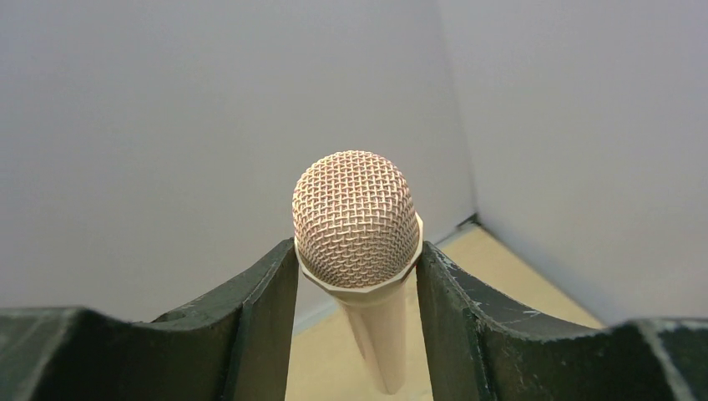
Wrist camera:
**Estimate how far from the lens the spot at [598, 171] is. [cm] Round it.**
47

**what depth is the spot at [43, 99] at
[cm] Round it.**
45

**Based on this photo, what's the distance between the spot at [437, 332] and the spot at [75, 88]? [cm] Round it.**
56

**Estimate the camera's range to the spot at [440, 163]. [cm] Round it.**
75

